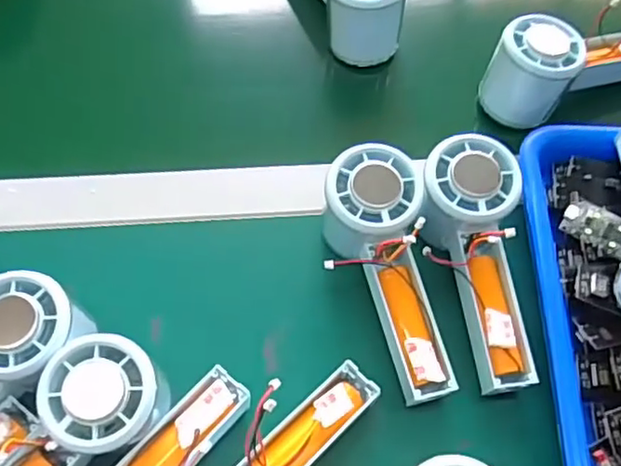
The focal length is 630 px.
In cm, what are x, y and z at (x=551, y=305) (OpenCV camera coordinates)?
(14.1, 4.3, 36.6)

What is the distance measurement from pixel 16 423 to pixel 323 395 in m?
0.165

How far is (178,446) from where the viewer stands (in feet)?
1.050

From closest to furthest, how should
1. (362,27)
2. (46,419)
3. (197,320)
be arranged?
(46,419)
(197,320)
(362,27)

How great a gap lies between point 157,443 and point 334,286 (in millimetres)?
144

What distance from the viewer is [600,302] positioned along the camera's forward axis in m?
0.357

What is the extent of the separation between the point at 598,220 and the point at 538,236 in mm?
37

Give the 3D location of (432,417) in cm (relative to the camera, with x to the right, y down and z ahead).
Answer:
(7.2, 10.9, 36.6)

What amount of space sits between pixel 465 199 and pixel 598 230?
0.087 m

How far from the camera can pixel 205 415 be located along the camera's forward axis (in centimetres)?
33.1

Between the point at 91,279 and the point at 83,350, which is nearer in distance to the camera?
the point at 83,350

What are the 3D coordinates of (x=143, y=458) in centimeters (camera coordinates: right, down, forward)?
(-8.6, 11.6, 31.8)

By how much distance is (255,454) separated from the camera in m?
0.312

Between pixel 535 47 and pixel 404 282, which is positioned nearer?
pixel 404 282

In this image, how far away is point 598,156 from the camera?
0.427m

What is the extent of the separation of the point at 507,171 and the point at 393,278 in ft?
0.307

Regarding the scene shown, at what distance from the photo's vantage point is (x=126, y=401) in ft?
1.004

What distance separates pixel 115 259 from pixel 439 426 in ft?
0.773

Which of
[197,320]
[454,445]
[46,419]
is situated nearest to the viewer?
[46,419]

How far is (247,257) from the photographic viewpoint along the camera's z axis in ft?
1.391

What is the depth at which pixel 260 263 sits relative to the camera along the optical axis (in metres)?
0.420

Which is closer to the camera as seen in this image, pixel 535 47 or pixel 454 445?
pixel 454 445

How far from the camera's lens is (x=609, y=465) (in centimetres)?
33.4
